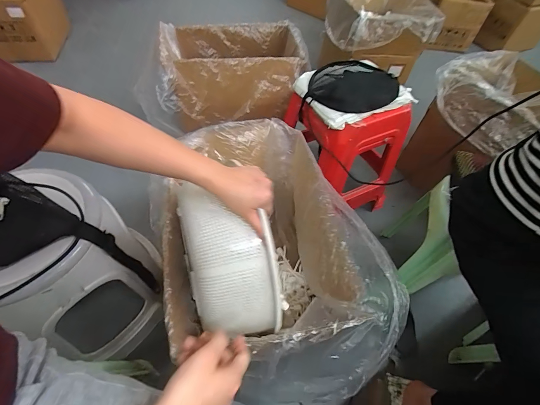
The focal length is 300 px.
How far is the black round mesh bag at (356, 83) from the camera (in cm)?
85.5
